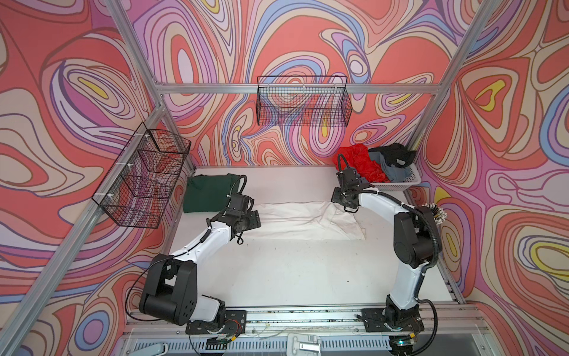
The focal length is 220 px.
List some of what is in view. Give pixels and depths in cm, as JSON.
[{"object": "black t-shirt", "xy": [397, 155], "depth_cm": 113.5}, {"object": "grey t-shirt", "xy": [394, 173], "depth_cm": 107.6}, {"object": "folded green t-shirt", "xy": [199, 195], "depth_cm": 108.7}]
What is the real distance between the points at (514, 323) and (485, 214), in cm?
32.7
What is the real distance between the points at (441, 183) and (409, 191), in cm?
25.1
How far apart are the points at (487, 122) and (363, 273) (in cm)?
68.3
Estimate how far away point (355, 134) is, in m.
1.144
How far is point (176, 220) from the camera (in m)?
1.075
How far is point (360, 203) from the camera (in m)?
0.718
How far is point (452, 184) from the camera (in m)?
0.880
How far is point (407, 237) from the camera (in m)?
0.519
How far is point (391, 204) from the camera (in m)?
0.597
